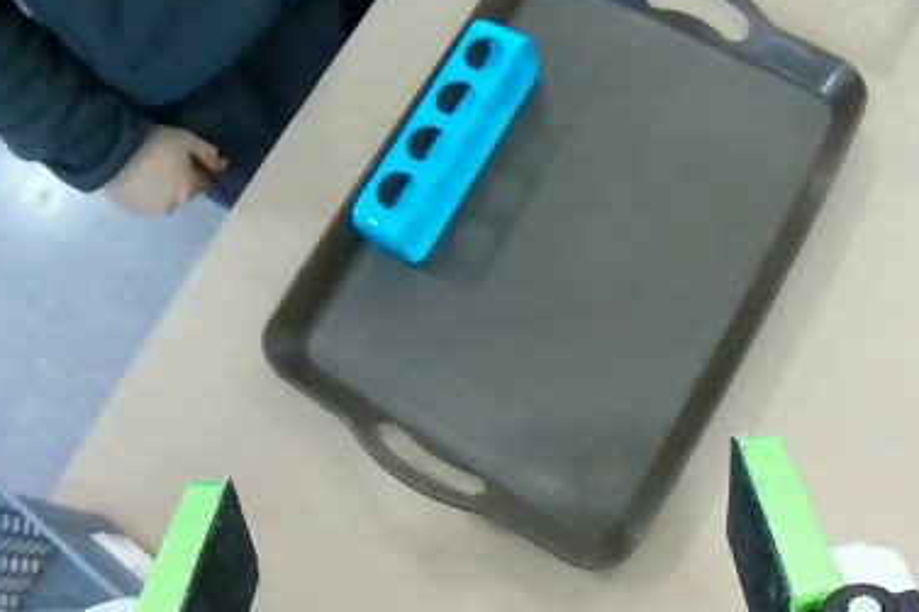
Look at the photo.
At which pixel can you see a black tray, and how far away, in inches? Not visible? Then just say "None".
<652, 284>, 22.7 inches

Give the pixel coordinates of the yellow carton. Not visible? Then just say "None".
None

Point to the small blue four-hole rack, then give the depth in inches. Not visible? Then just say "None".
<447, 135>, 23.0 inches

